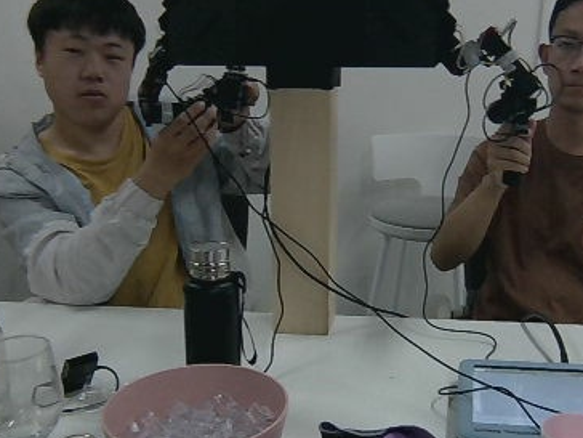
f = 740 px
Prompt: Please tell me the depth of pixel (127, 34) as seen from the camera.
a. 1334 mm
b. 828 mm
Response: a

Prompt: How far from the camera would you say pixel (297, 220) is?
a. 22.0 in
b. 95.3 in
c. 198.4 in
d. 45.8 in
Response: d

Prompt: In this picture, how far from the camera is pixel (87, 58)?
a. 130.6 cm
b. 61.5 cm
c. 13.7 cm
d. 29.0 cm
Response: a

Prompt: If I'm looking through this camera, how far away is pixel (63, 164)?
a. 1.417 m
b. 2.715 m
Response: a

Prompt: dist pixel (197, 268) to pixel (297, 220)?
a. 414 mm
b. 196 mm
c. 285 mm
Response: c

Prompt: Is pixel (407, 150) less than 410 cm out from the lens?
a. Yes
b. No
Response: a

